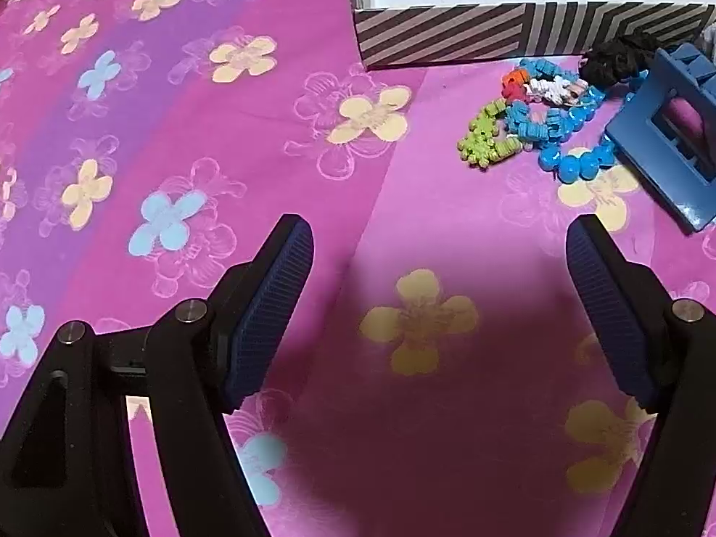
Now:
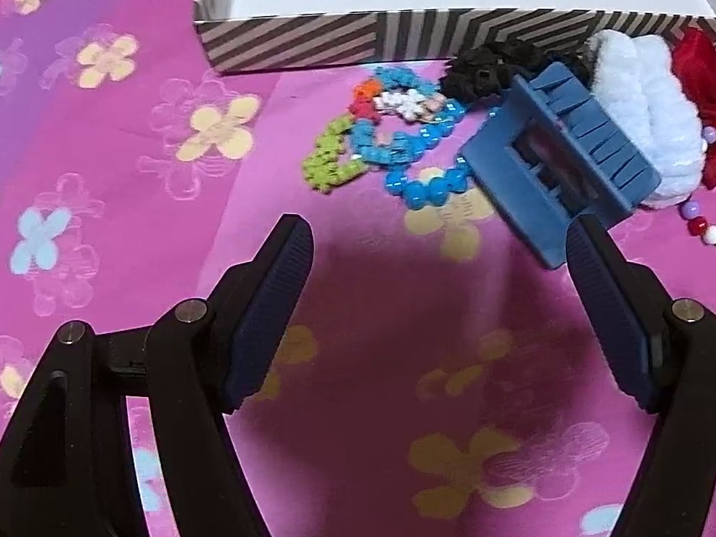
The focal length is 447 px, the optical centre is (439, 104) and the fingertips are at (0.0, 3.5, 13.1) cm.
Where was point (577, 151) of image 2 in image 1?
out of view
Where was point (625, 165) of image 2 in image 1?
out of view
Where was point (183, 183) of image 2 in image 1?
[337, 163]
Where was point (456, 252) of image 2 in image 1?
[607, 222]
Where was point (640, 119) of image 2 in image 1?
out of view
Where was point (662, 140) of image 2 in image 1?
out of view
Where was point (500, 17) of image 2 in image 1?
[629, 10]
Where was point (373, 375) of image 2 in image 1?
[532, 342]
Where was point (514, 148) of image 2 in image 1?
[654, 123]
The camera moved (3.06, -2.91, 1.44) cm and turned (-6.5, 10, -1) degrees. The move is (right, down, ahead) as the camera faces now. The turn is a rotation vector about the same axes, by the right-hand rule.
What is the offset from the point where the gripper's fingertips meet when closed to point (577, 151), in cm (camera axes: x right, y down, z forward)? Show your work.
Same point in image 1: out of view, so can't triangulate
Depth by eye ≈ 14.1 cm
Right of the camera = (x - centre x) * depth / focal length = (577 - 439) * 14.1 / 447 = 4.4 cm
Down from the camera = (y - centre y) * depth / focal length = (151 - 104) * 14.1 / 447 = 1.5 cm
Offset = (right, down, depth) - fingertips = (4.4, 1.5, 14.1) - (0.0, 3.5, 13.1) = (4.4, -2.0, 1.0) cm
Between the fingers? maybe
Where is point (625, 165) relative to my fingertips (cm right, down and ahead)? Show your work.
Same point in image 1: out of view, so can't triangulate
Depth by eye ≈ 14.5 cm
Right of the camera ≈ 6.5 cm
Down from the camera ≈ 2.1 cm
Offset = (right, down, depth) - fingertips = (6.5, 2.1, 14.5) - (0.0, 3.5, 13.1) = (6.5, -1.4, 1.4) cm
Between the fingers? no
